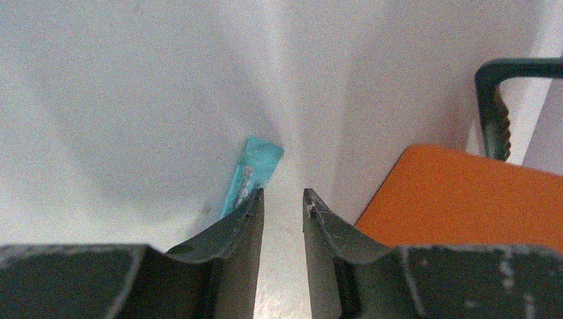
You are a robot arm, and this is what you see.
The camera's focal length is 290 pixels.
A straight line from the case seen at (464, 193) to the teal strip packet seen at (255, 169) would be 5.5 inches long.
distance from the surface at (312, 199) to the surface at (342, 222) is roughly 1.1 inches
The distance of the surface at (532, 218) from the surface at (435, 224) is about 1.9 inches.
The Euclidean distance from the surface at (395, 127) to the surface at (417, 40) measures 2.4 inches.
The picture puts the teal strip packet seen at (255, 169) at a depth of 5.7 inches.
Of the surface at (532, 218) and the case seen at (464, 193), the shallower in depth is the surface at (532, 218).
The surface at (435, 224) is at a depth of 7.3 inches.
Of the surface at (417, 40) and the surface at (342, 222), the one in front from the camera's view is the surface at (342, 222).
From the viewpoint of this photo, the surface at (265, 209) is 6.2 inches away.
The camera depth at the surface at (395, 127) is 8.4 inches.
